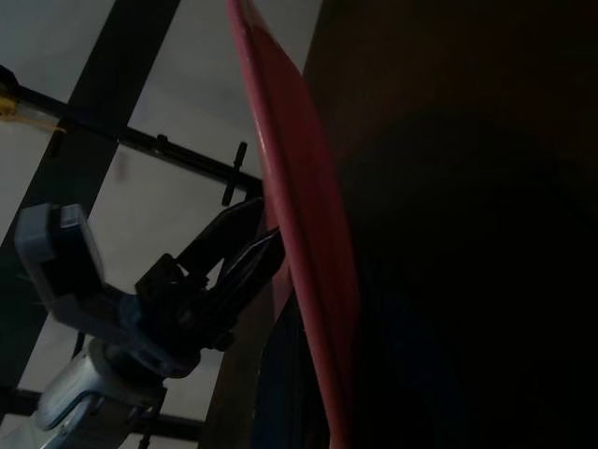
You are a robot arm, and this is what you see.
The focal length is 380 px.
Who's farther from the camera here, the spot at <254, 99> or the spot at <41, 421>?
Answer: It would be the spot at <41, 421>.
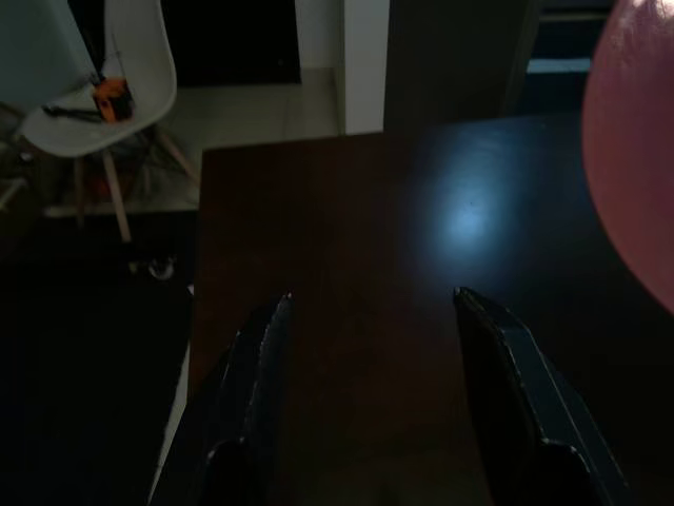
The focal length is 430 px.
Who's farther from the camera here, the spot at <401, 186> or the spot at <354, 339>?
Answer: It would be the spot at <401, 186>.
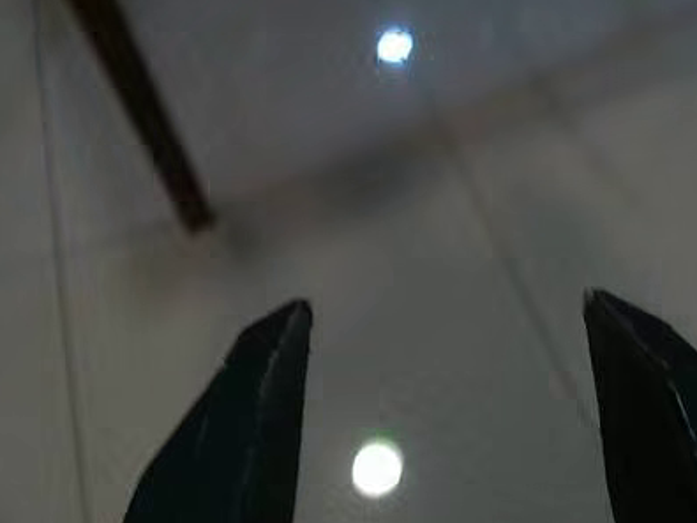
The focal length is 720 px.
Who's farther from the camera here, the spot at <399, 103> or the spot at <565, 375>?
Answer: It would be the spot at <399, 103>.
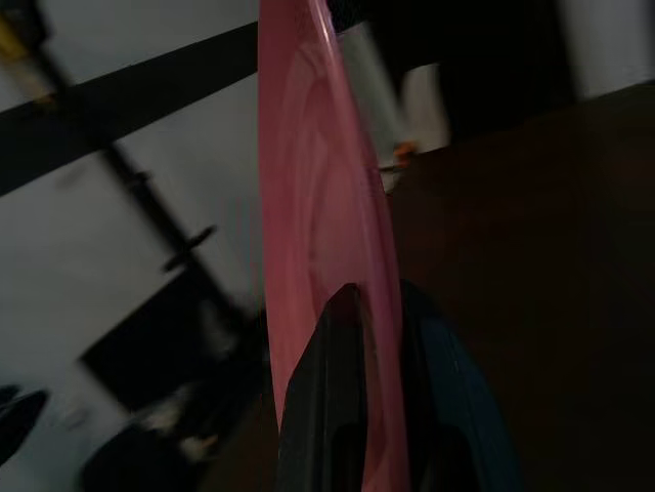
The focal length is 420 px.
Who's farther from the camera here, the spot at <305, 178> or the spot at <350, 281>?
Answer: It would be the spot at <305, 178>.
